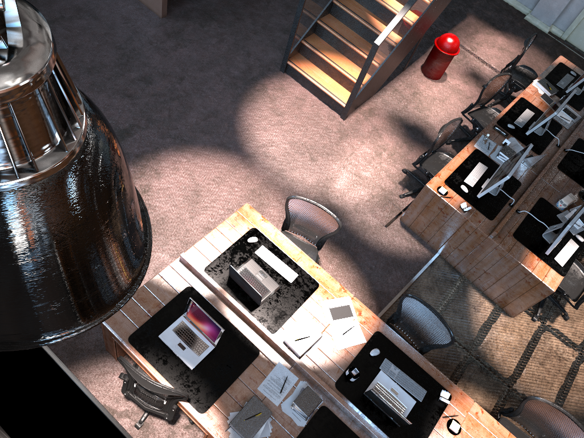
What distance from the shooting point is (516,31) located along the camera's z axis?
941 centimetres

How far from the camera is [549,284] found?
17.5 feet

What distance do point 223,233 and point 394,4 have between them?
13.8 feet

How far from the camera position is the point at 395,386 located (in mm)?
4259

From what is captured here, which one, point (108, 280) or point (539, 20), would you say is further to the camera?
point (539, 20)

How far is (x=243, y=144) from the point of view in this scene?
6.33m

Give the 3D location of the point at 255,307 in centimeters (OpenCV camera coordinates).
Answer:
(-32, 77, 439)

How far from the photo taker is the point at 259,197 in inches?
234

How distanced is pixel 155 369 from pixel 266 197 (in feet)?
8.56

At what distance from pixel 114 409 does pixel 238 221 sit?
1.97m

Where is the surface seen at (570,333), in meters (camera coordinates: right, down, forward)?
(3.28, 1.36, 5.97)

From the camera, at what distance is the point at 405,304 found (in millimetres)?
4596

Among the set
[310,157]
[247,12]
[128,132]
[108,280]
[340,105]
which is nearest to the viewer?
[108,280]

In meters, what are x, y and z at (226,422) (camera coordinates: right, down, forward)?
(-0.50, 1.54, 3.84)

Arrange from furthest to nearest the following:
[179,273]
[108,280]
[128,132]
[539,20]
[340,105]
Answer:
1. [539,20]
2. [340,105]
3. [128,132]
4. [179,273]
5. [108,280]

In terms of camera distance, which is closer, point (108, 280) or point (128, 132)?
point (108, 280)

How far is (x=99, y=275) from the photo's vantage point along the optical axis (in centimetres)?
84

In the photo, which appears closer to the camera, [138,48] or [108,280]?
[108,280]

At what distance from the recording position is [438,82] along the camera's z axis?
798 cm

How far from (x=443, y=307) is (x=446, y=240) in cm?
78

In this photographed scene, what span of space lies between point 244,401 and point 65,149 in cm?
360

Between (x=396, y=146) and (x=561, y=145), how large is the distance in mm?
2132

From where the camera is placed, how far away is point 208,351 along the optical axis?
13.2ft
